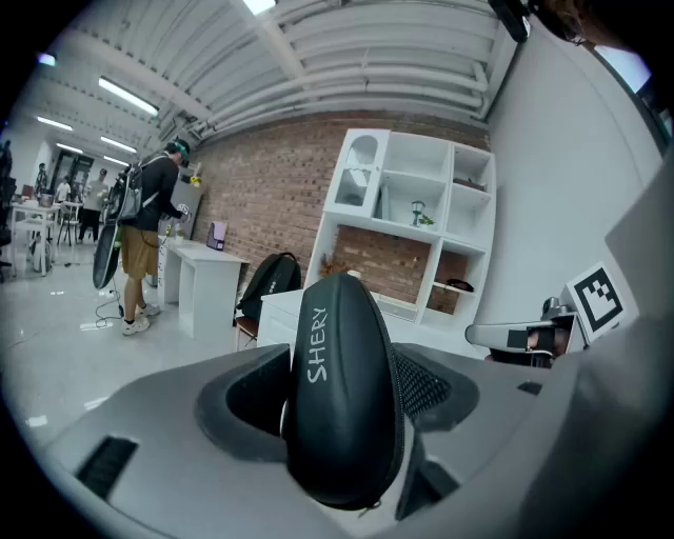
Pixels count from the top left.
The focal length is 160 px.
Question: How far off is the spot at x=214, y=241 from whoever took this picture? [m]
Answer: 1.60 m.

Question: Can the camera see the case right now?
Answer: Yes.

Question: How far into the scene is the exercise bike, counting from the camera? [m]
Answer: Not found.

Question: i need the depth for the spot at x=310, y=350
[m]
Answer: 0.08 m.

